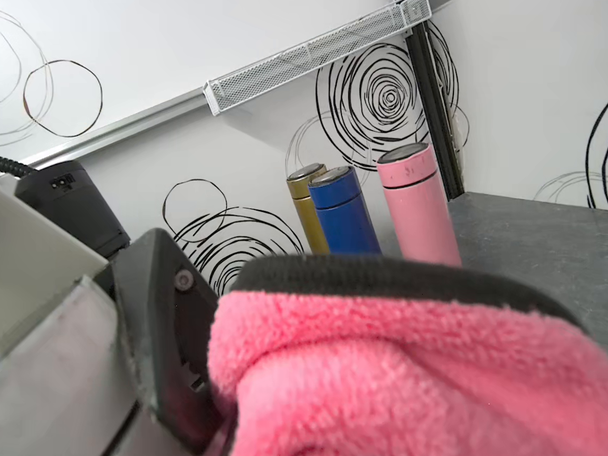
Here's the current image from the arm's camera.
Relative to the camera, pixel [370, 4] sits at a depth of 737 millimeters.
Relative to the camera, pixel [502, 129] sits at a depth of 726 millimeters.
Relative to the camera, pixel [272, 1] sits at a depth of 663 millimeters.
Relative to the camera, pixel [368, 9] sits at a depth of 738 millimeters.
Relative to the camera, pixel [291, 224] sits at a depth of 755 millimeters.
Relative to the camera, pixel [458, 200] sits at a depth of 799 millimeters.
